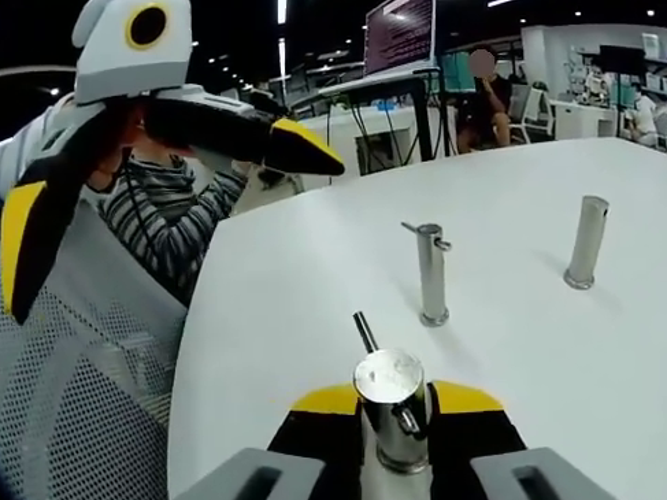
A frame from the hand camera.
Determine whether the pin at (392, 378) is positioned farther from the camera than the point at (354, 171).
No.
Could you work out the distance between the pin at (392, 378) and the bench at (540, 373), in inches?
3.9 inches.
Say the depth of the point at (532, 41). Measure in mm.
3455 millimeters.
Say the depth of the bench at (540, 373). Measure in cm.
11.1 centimeters.
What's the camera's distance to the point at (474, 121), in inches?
71.2 inches.
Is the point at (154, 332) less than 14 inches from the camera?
Yes.
